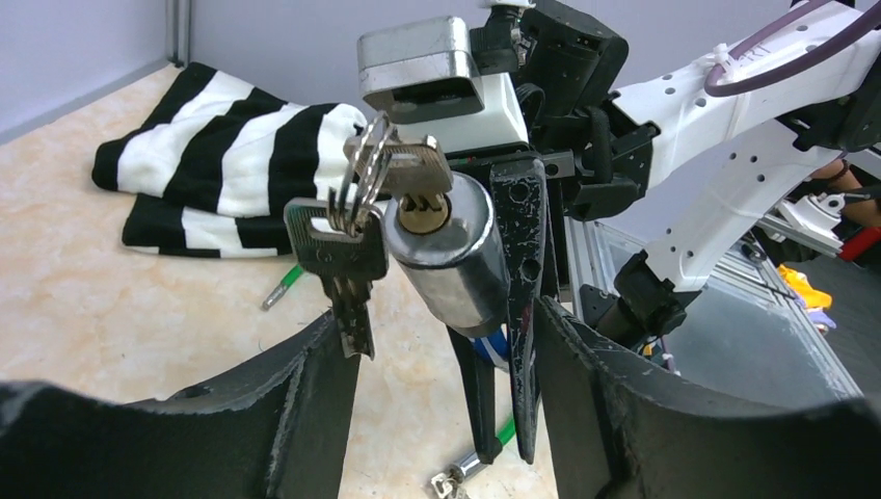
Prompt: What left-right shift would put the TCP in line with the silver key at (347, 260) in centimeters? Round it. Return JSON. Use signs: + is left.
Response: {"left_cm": 2}

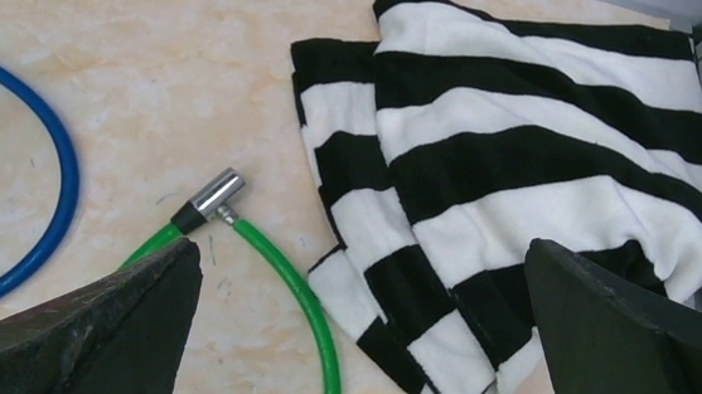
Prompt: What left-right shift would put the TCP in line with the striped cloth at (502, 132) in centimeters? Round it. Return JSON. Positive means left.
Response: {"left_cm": -9}

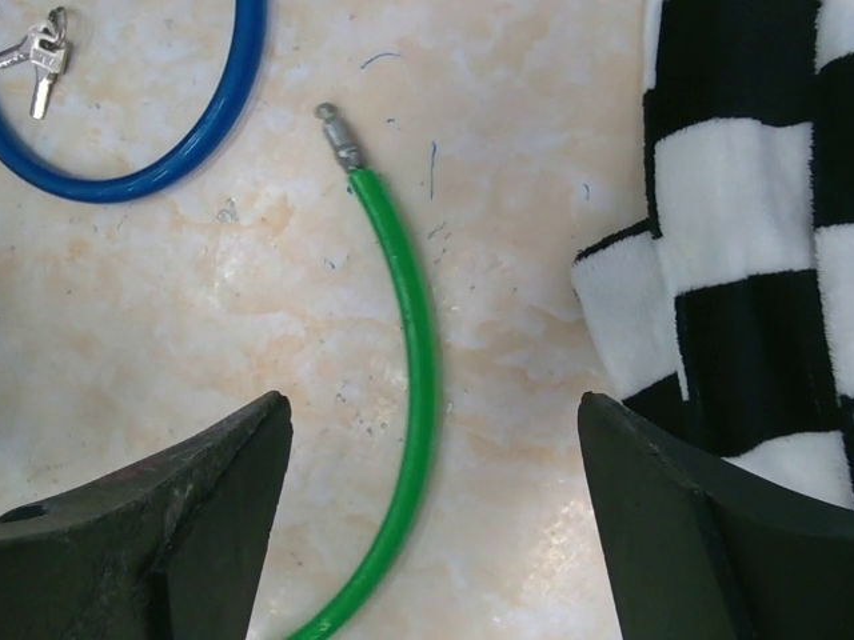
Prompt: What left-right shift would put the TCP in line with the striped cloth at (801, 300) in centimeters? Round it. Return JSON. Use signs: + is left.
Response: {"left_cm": -12}

